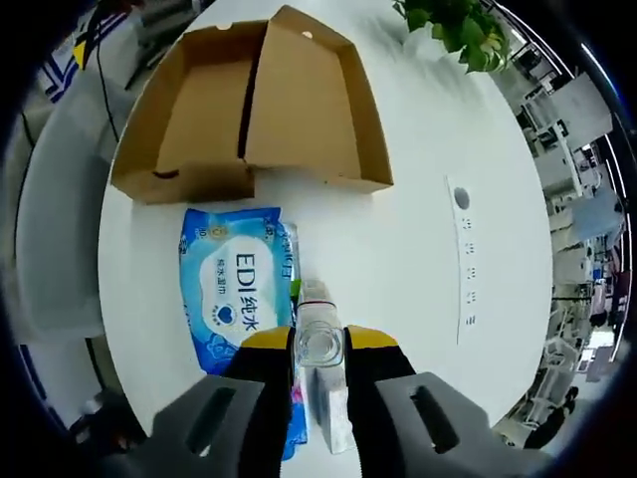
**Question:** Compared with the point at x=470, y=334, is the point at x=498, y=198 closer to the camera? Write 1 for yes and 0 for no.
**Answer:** 0

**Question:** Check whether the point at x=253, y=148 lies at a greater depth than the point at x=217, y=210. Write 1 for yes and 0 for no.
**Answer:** 0

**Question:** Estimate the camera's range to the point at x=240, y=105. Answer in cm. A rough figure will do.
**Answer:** Around 25 cm

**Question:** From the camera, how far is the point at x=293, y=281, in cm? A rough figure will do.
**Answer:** Around 23 cm

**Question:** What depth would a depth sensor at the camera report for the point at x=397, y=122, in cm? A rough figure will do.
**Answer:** Around 30 cm

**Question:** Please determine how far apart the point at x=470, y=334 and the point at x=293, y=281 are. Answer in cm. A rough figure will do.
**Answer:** Around 32 cm

